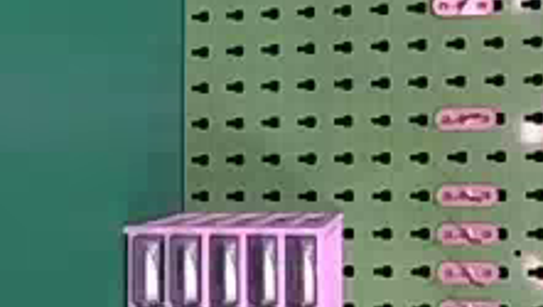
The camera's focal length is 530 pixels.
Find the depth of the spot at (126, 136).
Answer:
62.3 cm
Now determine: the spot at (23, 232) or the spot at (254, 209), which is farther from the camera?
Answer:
The spot at (254, 209)
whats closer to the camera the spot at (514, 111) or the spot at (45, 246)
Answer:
The spot at (45, 246)
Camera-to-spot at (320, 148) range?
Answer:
71.4 cm
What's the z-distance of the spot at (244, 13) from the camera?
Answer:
73.8 cm
